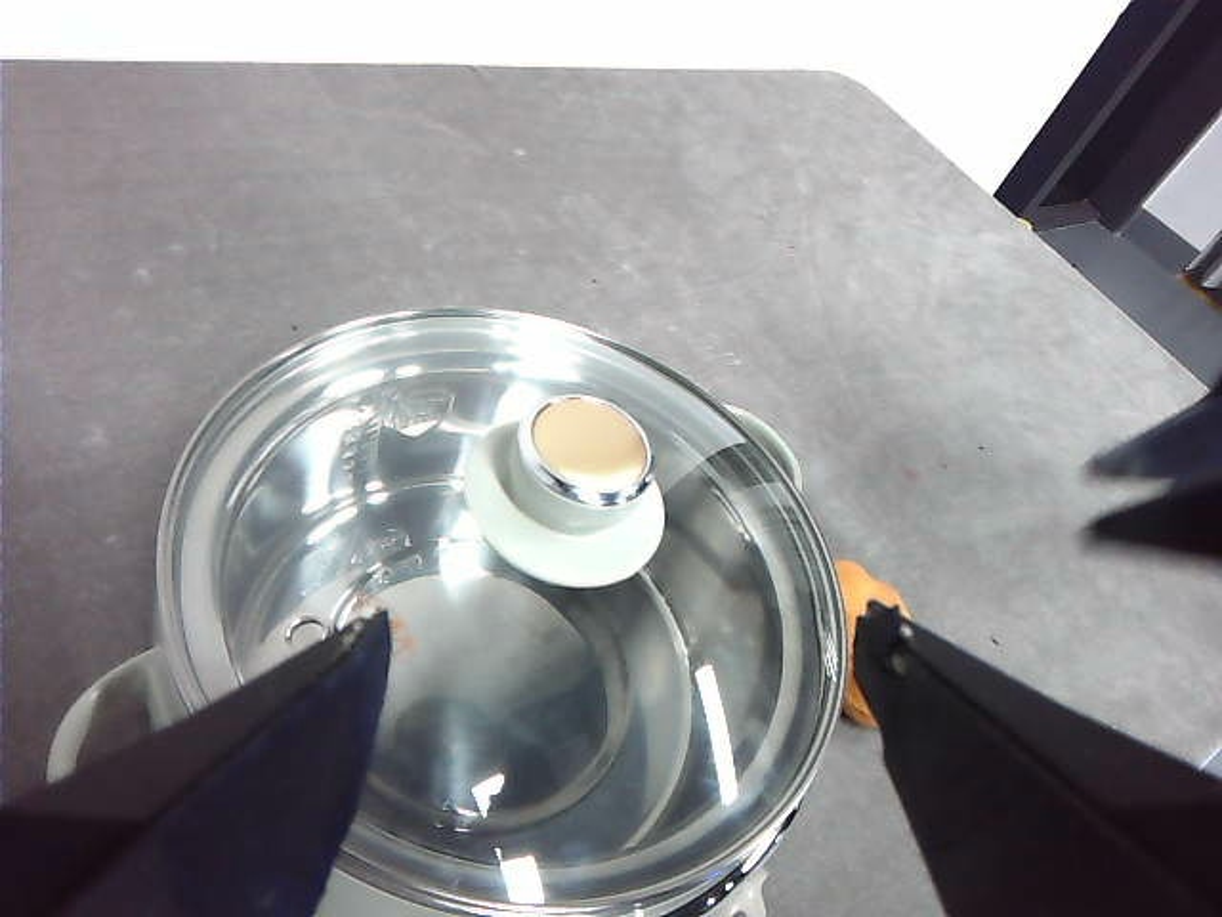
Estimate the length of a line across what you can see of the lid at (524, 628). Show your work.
True size: about 23.6 cm
Edges: (271, 362), (744, 859)
Size in pixels = sqrt((744 - 271)^2 + (859 - 362)^2) = 686 px
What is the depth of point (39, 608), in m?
0.370
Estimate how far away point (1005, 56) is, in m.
1.322
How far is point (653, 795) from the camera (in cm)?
32.0
